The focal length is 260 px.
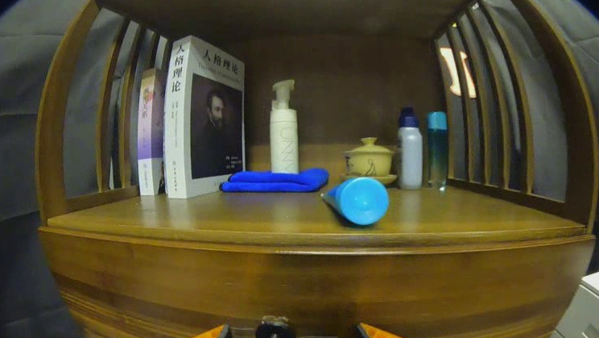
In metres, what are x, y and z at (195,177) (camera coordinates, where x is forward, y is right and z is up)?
(0.332, -0.138, -0.009)

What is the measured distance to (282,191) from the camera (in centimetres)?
35.4

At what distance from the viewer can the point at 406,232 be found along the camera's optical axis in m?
0.148

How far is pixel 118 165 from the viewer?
33.2cm

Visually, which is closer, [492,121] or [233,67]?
[492,121]

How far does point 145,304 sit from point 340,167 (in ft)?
1.390

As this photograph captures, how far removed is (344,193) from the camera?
0.165 metres

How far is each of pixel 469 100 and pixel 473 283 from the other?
362mm

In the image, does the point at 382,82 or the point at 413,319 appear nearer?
the point at 413,319

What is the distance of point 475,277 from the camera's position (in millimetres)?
127

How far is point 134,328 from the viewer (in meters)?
0.150

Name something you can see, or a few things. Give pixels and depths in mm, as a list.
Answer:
- folded blue cloth (276, 180): 360 mm
- yellow lidded cup (369, 158): 370 mm
- white pump bottle (284, 129): 407 mm
- blue tube (359, 201): 164 mm
- countertop stand books (203, 118): 353 mm

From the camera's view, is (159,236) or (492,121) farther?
(492,121)

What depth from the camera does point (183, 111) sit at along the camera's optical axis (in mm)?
314

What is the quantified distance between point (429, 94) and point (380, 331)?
1.687ft

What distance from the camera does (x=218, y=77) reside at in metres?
0.386

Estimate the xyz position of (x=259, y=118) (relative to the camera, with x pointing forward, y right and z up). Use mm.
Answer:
(520, -78, 117)

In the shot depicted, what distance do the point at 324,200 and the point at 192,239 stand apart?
14.9cm
